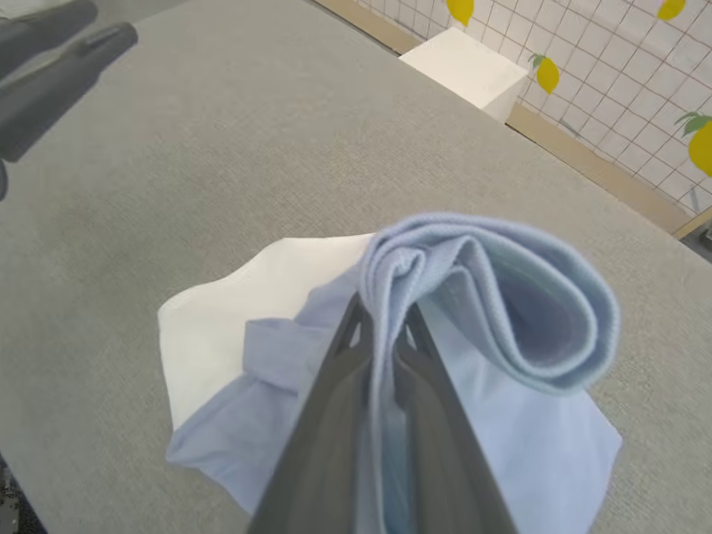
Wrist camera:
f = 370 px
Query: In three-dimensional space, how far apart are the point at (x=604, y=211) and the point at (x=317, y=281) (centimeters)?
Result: about 27.3 cm
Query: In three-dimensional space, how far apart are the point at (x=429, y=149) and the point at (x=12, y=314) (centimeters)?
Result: about 36.3 cm
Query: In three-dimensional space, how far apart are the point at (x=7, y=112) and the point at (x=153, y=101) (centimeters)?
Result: about 24.3 cm
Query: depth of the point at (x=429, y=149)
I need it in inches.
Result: about 13.6 in
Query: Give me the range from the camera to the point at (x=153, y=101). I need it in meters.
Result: about 0.361 m
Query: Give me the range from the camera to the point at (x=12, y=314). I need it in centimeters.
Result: about 27.0 cm
